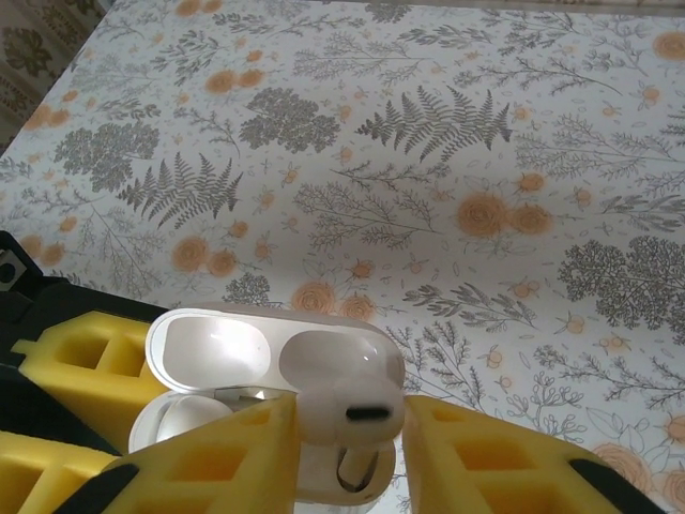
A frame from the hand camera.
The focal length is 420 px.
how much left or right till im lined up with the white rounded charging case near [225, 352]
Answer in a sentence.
I'd say 1.1 inches to the left.
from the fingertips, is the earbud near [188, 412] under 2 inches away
Yes.
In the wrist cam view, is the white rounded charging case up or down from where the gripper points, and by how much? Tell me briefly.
Around 0.4 inches up, I think.
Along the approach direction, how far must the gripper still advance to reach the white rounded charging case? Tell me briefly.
0.3 inches ahead.
